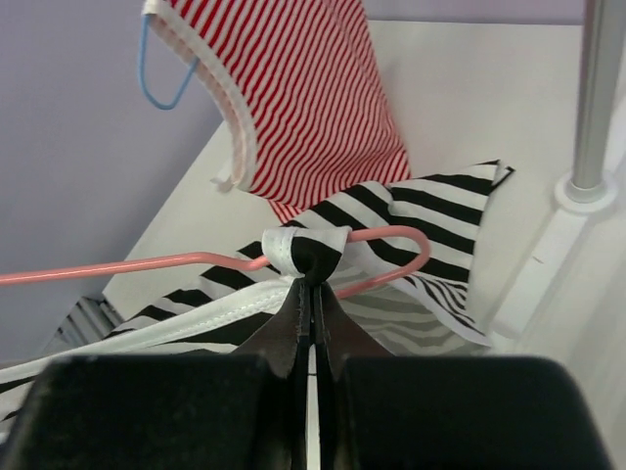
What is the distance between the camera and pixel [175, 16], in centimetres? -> About 27cm from the camera.
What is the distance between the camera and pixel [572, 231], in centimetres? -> About 39cm from the camera.
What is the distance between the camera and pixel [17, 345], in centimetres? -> About 71cm from the camera.
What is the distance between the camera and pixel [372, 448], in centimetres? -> About 3cm from the camera.
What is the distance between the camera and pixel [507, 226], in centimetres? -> About 44cm from the camera.
